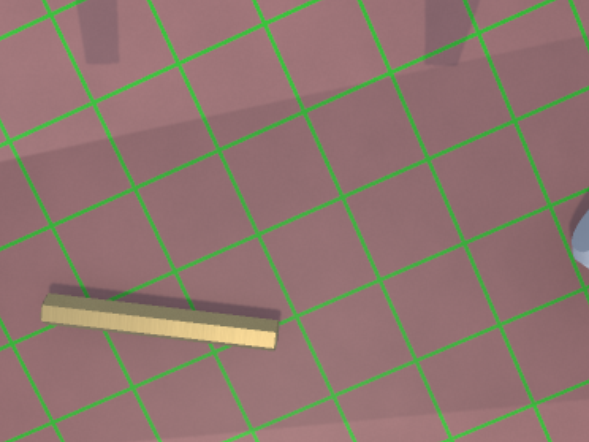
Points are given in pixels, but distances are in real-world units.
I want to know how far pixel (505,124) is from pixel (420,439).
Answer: 0.102 meters
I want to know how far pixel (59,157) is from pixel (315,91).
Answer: 0.080 meters
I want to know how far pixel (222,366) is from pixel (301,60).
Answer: 0.097 meters
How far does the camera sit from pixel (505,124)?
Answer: 0.208 meters
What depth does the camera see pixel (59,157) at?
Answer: 0.217 meters
